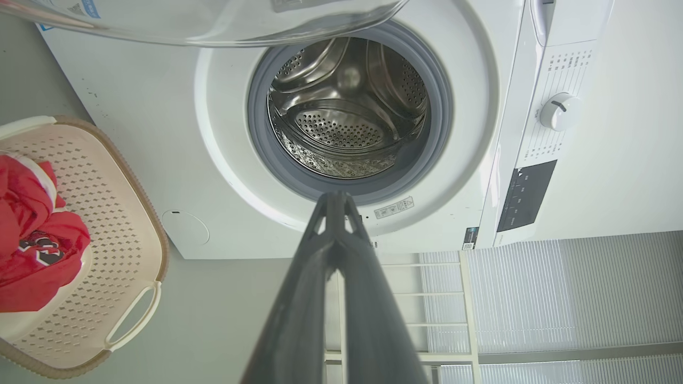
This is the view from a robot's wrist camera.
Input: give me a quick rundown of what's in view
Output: A white front-loading washing machine stands with its door open and its metal drum showing, and the view is rotated sideways. A beige perforated laundry basket with red fabric in it is at the left, and a pale rack and a ribbed translucent panel are at the lower right. Dark gripper fingers reach in from the bottom edge.
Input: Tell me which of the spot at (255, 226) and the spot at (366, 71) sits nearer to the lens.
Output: the spot at (255, 226)
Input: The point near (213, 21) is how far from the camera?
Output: 36.4 cm
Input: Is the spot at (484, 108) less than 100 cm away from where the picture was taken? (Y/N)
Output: Y
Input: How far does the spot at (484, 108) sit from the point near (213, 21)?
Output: 42.2 cm
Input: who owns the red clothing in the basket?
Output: Can't tell who owns it from a photo.
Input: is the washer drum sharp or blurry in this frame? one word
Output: Sharp
